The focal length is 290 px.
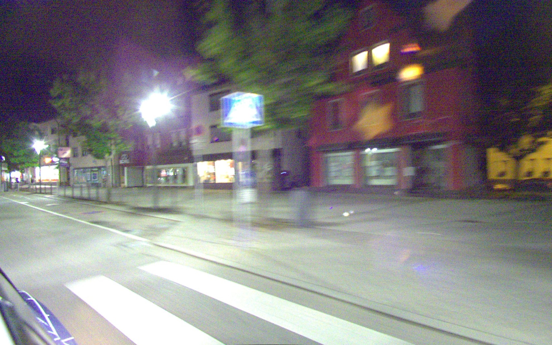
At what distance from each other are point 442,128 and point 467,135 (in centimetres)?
138

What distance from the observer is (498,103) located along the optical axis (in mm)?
24130

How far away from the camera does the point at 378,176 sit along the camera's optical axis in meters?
17.0

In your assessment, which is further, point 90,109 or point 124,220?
point 90,109

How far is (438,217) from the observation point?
939cm

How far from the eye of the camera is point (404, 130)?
1527 cm

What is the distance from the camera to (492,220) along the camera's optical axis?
8719 mm

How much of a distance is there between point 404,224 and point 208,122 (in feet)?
68.6

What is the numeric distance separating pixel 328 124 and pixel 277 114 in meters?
11.7

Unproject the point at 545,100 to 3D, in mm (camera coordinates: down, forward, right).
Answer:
(-4242, 17659, 16834)

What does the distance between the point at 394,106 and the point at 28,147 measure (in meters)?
34.6

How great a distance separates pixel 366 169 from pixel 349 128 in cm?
270

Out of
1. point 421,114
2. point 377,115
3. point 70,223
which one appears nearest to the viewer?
point 70,223

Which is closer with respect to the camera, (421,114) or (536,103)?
(421,114)

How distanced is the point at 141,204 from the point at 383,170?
537 inches

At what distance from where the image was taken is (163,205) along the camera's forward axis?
574 inches

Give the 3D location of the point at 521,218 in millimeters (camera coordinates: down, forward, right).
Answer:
(1416, 9005, 7853)

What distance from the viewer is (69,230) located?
837 cm

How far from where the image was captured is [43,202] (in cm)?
1796

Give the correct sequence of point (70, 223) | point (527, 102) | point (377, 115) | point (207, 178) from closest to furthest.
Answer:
point (70, 223) → point (377, 115) → point (527, 102) → point (207, 178)

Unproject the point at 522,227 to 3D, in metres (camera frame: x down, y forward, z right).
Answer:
(1.42, 7.48, 6.53)

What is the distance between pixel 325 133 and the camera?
18988 millimetres
